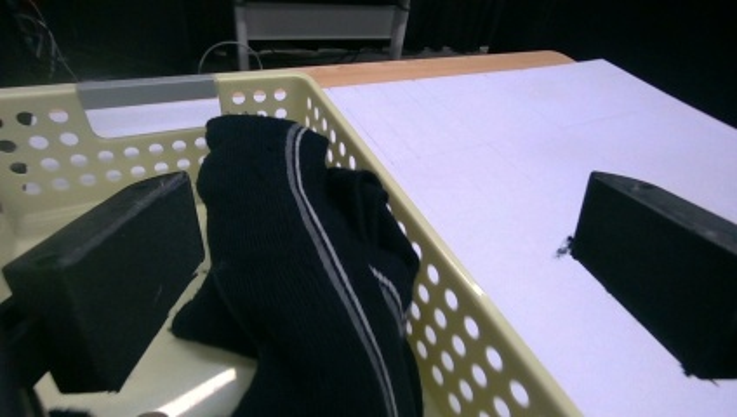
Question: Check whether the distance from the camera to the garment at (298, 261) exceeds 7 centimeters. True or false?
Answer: True

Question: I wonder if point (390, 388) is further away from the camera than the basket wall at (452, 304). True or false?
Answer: False

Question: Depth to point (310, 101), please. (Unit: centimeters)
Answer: 27.9 centimeters

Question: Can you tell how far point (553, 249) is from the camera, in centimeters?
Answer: 30.4 centimeters

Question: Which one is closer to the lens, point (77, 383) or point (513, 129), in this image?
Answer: Point (77, 383)

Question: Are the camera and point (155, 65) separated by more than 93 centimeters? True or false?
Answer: True

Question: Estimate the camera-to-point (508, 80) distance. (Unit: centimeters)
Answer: 54.5 centimeters

